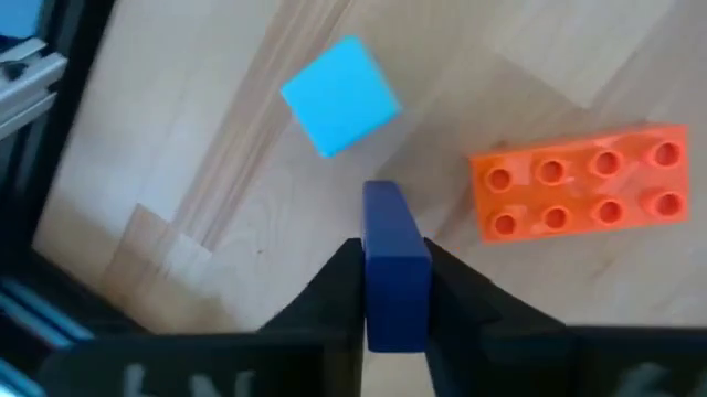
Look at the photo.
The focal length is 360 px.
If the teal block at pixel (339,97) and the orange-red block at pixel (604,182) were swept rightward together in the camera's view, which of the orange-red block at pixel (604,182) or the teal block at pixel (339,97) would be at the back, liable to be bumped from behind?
the teal block
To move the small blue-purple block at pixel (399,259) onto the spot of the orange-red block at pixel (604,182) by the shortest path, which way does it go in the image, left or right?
right
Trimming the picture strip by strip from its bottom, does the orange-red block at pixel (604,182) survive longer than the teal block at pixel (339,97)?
no
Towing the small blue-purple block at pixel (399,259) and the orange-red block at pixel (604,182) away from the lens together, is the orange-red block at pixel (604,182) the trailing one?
no
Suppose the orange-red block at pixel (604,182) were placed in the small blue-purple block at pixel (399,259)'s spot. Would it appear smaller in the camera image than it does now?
no
